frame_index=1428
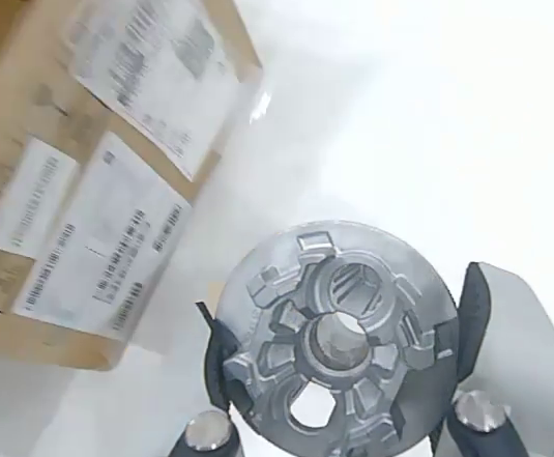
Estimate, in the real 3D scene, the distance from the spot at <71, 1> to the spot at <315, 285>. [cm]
17.2 cm.
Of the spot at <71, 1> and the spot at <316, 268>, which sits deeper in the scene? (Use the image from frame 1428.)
The spot at <71, 1>.
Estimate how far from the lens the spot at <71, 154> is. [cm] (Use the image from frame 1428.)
24.8 cm.
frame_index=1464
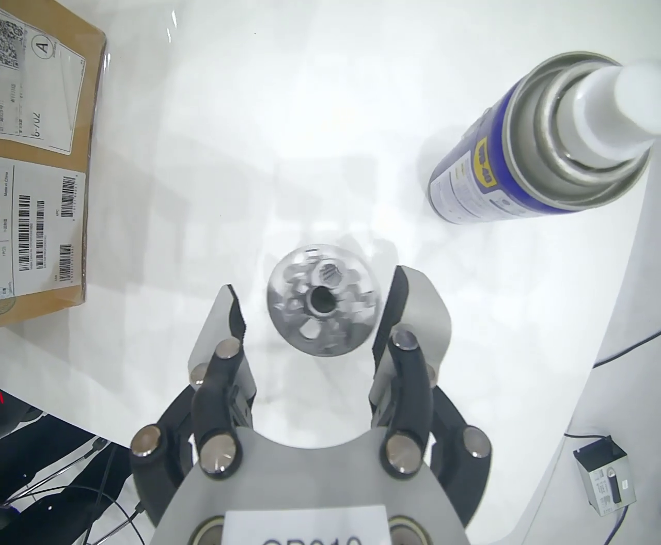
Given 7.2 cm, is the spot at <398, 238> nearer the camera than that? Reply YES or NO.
NO.
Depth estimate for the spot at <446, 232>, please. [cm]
16.0 cm.
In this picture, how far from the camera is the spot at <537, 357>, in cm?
16.1 cm.
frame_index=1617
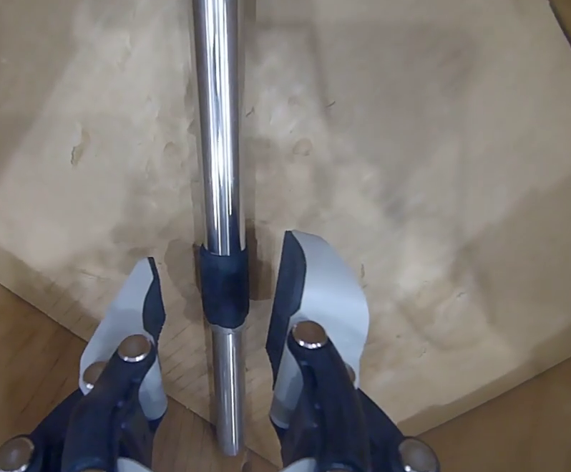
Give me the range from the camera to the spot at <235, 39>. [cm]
10.1 cm.
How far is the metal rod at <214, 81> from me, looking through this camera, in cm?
10.2 cm.
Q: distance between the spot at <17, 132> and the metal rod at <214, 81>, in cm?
9.2 cm.
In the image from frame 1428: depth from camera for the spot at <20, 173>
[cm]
22.7 cm.
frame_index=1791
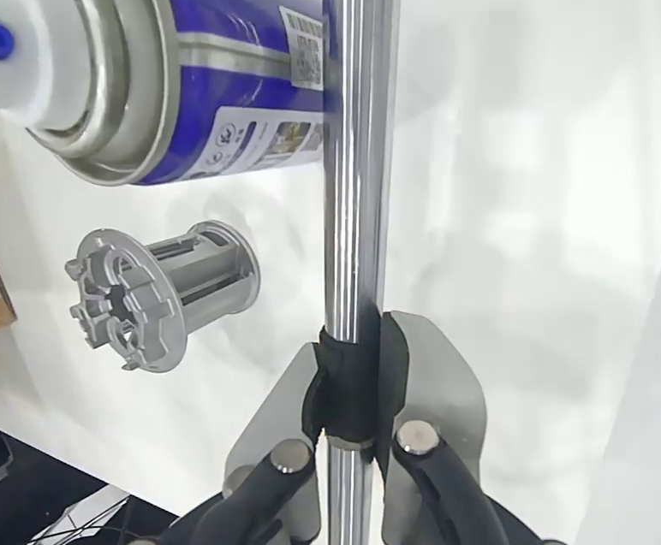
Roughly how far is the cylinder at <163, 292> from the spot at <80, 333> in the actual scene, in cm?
19.4 cm.
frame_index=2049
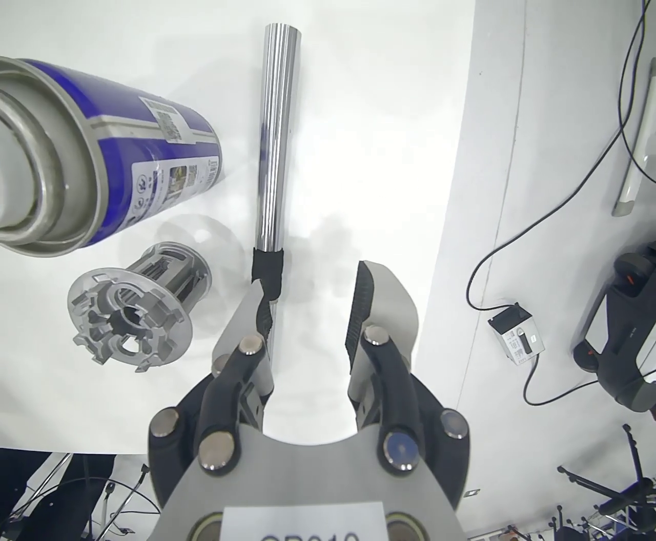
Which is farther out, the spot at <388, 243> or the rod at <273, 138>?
The spot at <388, 243>.
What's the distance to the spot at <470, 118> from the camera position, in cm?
64.6 cm.
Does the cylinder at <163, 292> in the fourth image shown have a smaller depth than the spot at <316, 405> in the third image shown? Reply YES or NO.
NO.
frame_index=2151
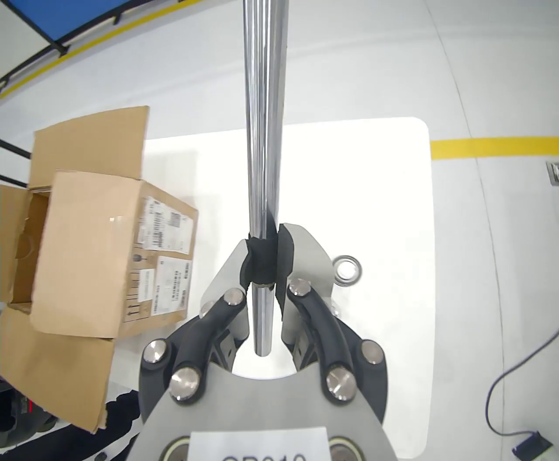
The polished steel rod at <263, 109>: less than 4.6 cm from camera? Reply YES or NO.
NO.
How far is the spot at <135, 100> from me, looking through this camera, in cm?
146.9 cm.
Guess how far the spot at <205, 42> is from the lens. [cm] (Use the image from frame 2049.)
10.7 cm.
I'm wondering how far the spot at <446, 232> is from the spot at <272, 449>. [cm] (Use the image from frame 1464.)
15.3 cm.
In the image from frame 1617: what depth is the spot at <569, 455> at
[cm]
15.6 cm.
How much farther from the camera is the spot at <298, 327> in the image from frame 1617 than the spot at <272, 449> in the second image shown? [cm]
2.6 cm.
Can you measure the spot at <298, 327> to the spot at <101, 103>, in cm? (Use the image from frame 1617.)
11.2 cm.
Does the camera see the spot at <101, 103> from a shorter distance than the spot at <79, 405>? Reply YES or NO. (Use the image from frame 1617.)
NO.
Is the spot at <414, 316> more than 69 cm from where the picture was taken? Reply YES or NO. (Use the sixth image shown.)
NO.
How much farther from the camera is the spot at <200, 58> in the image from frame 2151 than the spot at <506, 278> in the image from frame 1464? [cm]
124.9 cm.
